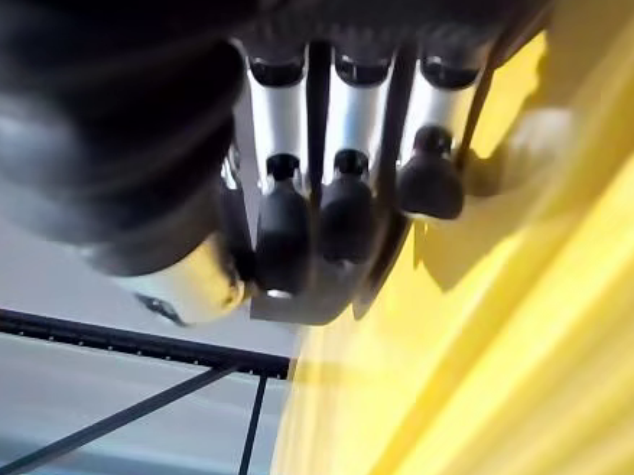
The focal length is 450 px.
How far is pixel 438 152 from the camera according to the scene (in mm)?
107

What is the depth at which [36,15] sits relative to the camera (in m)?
0.06

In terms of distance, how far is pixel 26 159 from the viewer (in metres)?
0.08

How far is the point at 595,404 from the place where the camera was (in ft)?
0.34

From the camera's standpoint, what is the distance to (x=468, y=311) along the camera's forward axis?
0.384ft

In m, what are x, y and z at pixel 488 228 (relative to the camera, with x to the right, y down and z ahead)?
(0.044, -0.002, 0.117)

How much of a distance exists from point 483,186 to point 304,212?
1.71 inches

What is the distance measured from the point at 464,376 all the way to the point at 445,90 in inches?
2.67

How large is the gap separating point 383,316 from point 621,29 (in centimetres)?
10.3

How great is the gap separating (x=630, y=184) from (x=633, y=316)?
0.075ft

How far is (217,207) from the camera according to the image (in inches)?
3.60

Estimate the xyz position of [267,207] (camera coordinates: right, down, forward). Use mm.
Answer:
(-12, -7, 108)

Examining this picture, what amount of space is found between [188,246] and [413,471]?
0.09m

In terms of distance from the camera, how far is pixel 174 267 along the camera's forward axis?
0.10 meters

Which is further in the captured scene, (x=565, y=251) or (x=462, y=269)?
(x=462, y=269)

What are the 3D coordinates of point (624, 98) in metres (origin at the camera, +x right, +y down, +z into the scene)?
(0.060, -0.027, 0.092)

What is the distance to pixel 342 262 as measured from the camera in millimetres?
119

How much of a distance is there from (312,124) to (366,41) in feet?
0.09

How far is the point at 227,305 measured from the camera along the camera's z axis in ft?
0.37

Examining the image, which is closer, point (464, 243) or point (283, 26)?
point (283, 26)

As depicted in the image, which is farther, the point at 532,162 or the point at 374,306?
the point at 374,306
